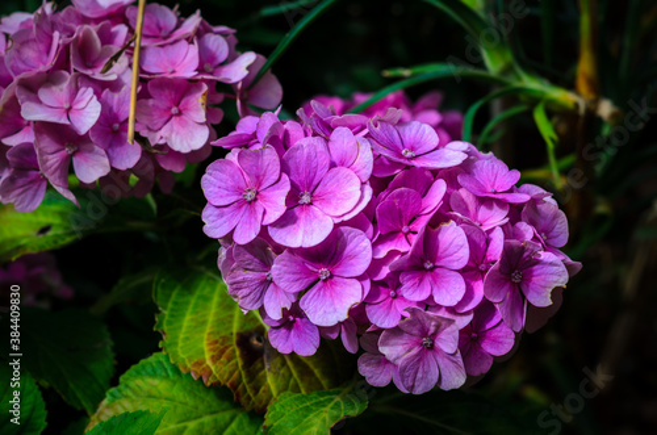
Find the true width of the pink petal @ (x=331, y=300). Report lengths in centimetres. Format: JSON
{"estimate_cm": 2.4}
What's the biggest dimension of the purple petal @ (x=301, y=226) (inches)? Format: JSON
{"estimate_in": 1.0}
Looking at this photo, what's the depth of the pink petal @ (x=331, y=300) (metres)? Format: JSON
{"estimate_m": 0.358}
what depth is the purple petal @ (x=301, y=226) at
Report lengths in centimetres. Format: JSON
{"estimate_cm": 35.9}
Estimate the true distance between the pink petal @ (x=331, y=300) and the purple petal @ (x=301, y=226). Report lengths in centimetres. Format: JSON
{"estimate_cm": 3.2}
